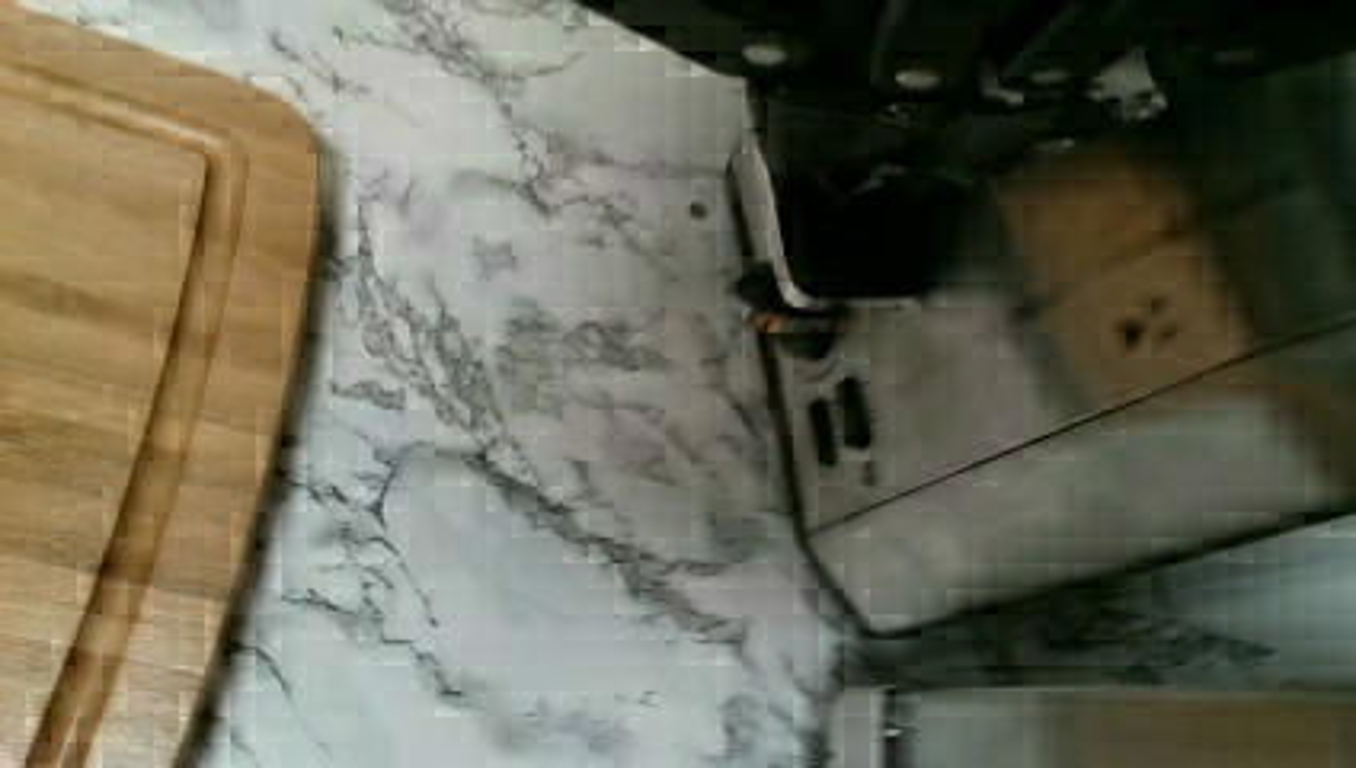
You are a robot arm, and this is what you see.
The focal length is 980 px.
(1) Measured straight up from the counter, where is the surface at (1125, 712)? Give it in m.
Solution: 0.116 m
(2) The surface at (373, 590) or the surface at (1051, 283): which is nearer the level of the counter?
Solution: The surface at (373, 590)
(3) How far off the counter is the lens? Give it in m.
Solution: 0.249 m
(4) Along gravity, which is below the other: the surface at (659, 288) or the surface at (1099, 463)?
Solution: The surface at (659, 288)
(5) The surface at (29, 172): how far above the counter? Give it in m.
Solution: 0.017 m
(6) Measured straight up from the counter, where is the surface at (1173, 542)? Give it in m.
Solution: 0.125 m
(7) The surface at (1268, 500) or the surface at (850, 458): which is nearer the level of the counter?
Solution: The surface at (850, 458)
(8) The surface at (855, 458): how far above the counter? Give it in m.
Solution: 0.058 m
